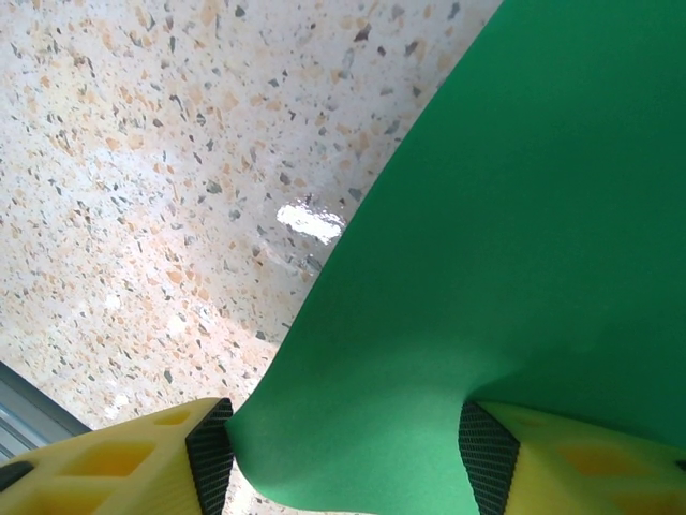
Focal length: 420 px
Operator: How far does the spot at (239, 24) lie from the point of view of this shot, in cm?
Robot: 8.1 cm
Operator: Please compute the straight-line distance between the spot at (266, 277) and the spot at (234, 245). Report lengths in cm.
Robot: 1.1 cm
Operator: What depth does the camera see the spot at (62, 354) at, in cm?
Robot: 16.7 cm
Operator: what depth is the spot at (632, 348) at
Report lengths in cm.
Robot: 6.9 cm
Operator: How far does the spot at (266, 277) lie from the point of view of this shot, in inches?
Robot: 4.0 in
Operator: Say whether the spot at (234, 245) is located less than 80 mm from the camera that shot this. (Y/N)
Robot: N
